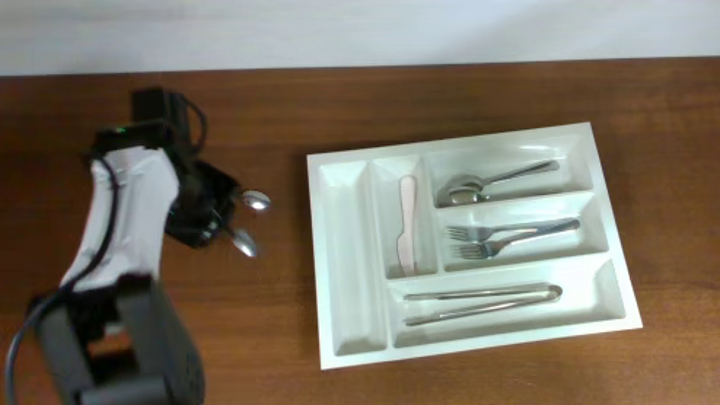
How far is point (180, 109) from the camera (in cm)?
75.9
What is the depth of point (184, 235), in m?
0.818
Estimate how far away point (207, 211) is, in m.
0.806
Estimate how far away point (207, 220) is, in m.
0.821
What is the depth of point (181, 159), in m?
0.679
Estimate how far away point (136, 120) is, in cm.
72.3
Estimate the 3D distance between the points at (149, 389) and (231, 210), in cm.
36.7
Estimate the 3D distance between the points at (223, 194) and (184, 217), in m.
0.061
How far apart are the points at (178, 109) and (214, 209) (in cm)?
12.6
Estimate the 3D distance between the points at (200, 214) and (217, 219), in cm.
3.3
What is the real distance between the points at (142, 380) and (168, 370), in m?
0.021
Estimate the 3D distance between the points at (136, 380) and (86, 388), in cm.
3.8
